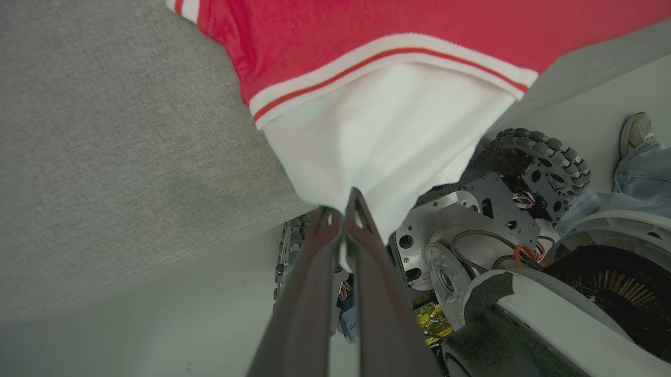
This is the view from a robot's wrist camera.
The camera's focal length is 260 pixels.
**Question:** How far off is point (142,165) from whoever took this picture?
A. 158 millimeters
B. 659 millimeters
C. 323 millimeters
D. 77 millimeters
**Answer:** A

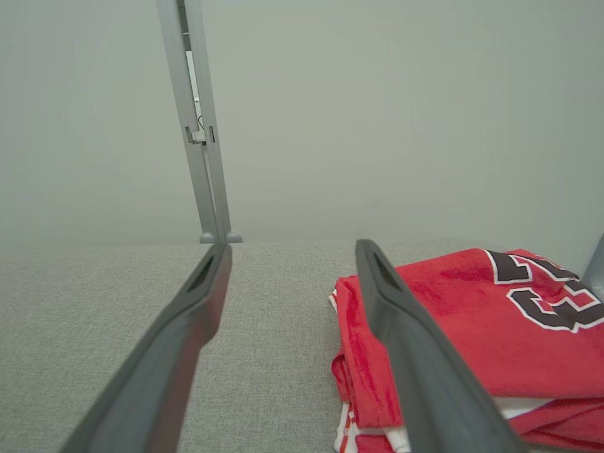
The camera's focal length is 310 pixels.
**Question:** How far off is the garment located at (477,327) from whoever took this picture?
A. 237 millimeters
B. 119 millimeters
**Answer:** A

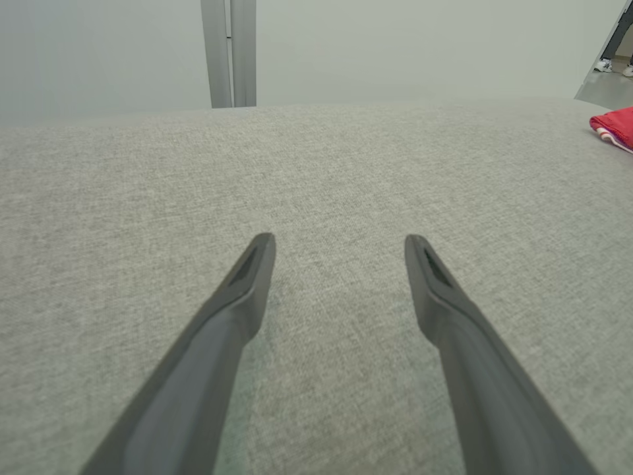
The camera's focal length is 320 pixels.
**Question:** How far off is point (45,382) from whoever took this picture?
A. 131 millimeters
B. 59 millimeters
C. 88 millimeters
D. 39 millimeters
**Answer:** C

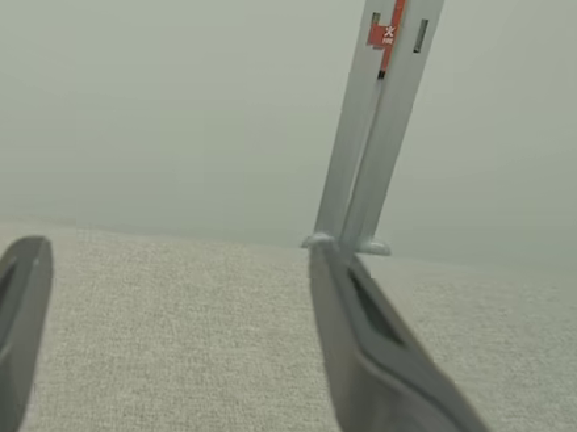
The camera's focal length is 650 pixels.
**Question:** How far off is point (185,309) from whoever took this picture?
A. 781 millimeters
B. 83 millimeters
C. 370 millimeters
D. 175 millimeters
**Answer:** C

